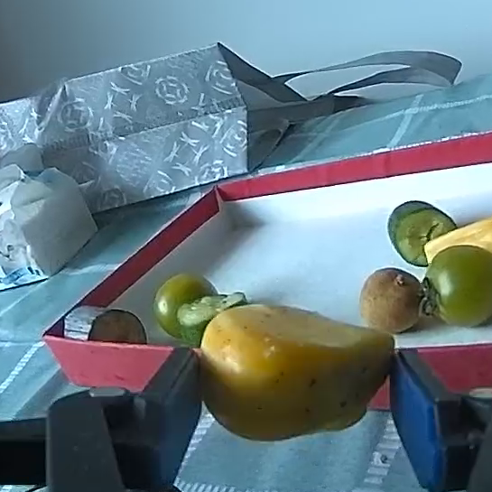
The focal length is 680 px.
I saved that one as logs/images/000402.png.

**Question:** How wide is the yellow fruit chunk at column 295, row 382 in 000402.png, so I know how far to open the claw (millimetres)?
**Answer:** approximately 35 millimeters

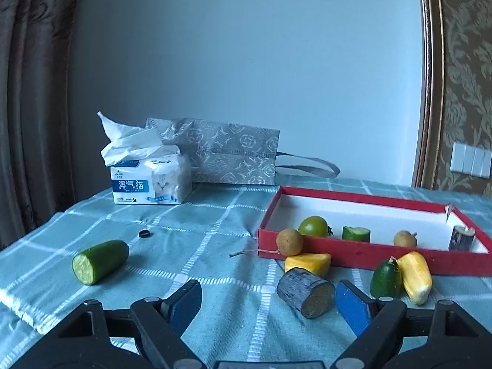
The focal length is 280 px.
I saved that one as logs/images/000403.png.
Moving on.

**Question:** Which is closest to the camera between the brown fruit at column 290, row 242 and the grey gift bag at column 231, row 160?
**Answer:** the brown fruit

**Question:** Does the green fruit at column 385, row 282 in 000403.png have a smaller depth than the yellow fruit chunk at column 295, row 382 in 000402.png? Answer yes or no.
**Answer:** no

